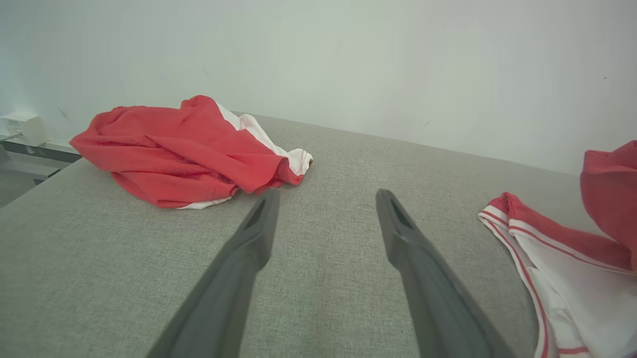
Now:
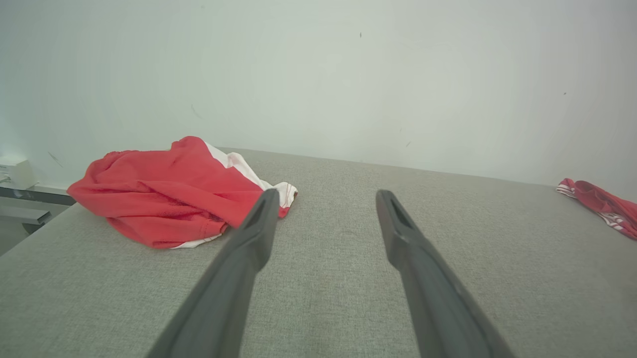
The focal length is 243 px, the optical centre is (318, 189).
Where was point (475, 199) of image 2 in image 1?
[501, 182]
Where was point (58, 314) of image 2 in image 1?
[56, 269]
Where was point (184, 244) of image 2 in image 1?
[191, 205]
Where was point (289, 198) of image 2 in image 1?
[304, 166]
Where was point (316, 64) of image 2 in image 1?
[339, 26]
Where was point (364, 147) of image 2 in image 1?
[382, 122]
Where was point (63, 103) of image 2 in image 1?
[72, 57]
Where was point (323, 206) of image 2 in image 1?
[339, 177]
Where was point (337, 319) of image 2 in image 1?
[351, 295]
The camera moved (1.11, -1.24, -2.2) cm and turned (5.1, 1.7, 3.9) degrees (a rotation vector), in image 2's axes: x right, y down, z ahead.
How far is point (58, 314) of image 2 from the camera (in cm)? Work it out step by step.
In image 1: (56, 269)
Lens distortion: too large to triangulate
Depth ~ 18.3 cm
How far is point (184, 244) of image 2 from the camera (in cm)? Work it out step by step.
In image 1: (191, 205)
Lens distortion: small
With the camera's turn undone = (191, 205) rotated by (-5.1, -1.7, -3.9) degrees = (182, 236)
Shift in y = 236 - 244 = -8 px, too small to triangulate
Depth ~ 24.7 cm
